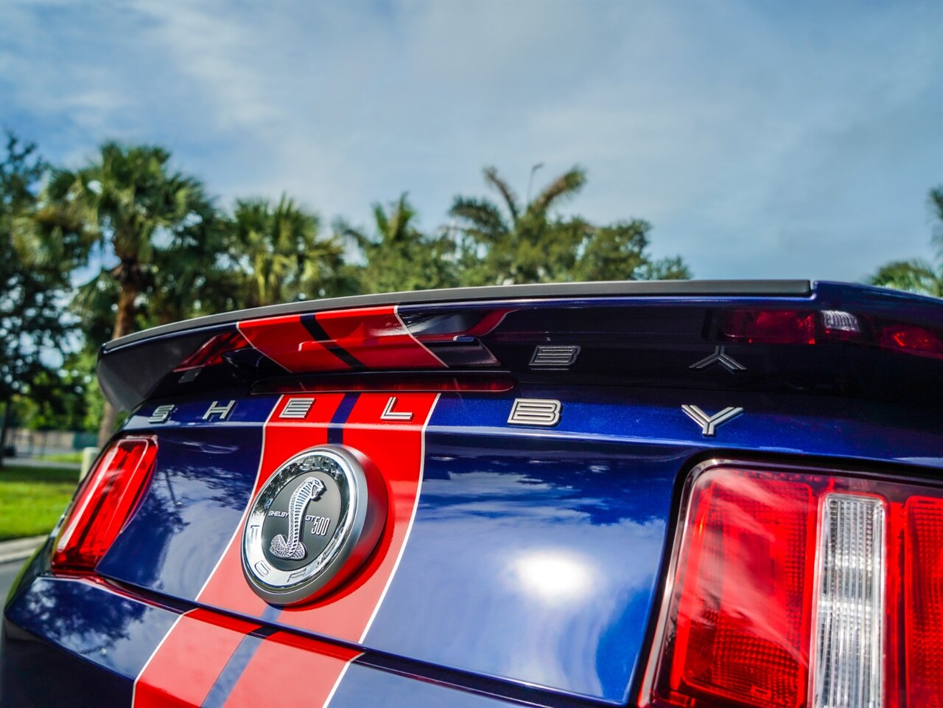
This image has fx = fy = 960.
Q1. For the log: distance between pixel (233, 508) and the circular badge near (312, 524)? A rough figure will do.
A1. 14 centimeters

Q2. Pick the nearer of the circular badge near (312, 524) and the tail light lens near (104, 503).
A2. the circular badge

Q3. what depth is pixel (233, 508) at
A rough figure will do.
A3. 100 centimeters

